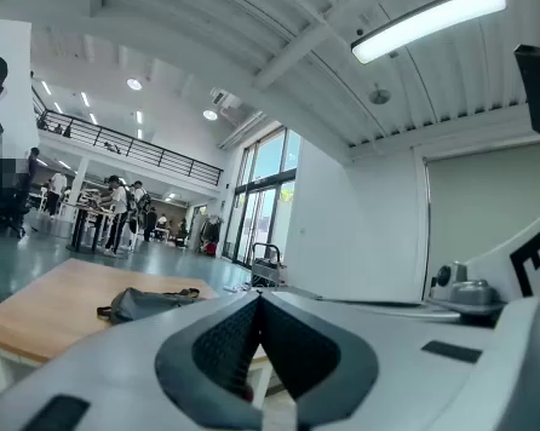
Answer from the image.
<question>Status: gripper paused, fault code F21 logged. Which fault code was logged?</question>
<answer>The logged fault code is F21.</answer>
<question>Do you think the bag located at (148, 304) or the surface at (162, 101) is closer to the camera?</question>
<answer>the bag located at (148, 304)</answer>
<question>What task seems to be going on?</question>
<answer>A gripper is held over a work area while people stand around tables in the background.</answer>
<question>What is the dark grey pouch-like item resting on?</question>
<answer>On the light wooden tabletop.</answer>
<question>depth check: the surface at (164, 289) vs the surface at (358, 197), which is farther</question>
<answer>the surface at (358, 197)</answer>
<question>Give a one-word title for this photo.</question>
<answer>Workshop</answer>
